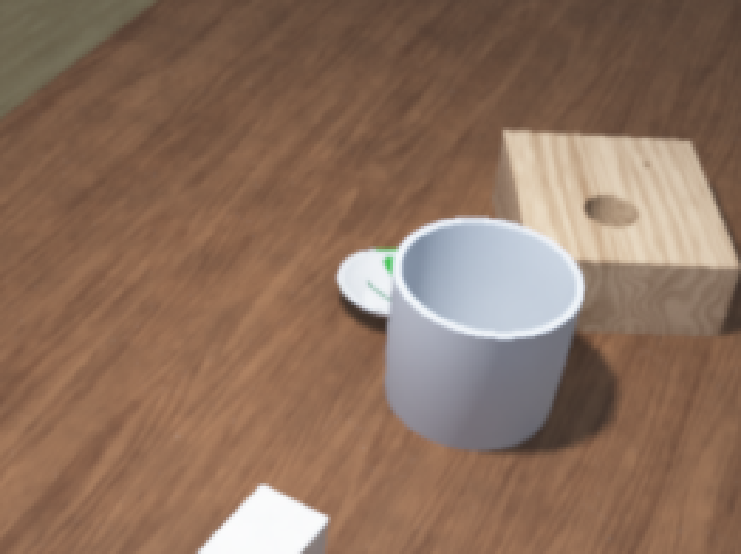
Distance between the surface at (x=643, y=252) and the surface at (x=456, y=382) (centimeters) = 23.1
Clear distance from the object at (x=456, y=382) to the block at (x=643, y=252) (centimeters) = 2.3
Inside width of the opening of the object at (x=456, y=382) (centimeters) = 13.2
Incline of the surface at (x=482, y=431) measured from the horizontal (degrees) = 86
